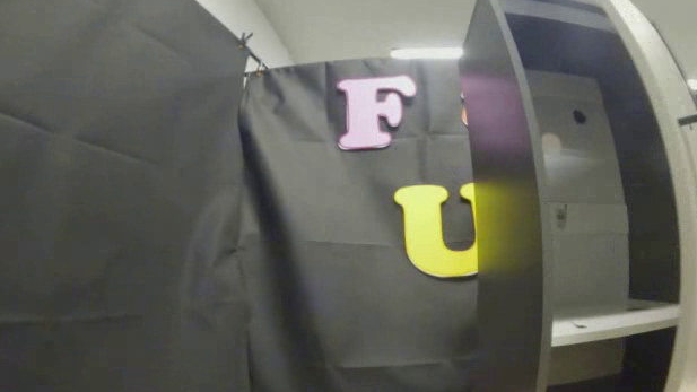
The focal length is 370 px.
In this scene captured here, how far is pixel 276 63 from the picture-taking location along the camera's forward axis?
290.6cm

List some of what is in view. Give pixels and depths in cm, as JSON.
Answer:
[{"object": "white shelf", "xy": [615, 321], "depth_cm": 44.5}, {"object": "dark cabinet", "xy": [513, 208], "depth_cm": 54.4}]

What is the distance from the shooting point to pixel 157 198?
0.813 meters

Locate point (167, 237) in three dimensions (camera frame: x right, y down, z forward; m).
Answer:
(-0.454, 0.110, 0.819)

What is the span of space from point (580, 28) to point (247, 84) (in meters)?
1.239

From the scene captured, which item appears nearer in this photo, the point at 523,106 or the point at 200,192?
the point at 523,106

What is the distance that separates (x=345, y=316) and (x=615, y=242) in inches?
30.74

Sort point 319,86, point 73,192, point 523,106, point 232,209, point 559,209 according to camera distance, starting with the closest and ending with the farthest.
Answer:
point 523,106
point 73,192
point 559,209
point 232,209
point 319,86

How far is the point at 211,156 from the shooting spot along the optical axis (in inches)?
42.74

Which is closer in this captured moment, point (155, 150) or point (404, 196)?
point (155, 150)

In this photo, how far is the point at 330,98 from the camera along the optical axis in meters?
1.366

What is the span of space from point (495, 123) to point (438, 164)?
1.961ft

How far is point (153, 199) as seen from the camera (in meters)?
0.796

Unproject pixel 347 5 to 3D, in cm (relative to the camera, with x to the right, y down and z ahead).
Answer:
(-0.2, -187.8, 271.1)

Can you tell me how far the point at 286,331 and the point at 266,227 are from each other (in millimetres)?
383

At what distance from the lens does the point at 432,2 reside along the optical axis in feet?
8.553

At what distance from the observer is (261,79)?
4.706 ft

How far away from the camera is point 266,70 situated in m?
1.460
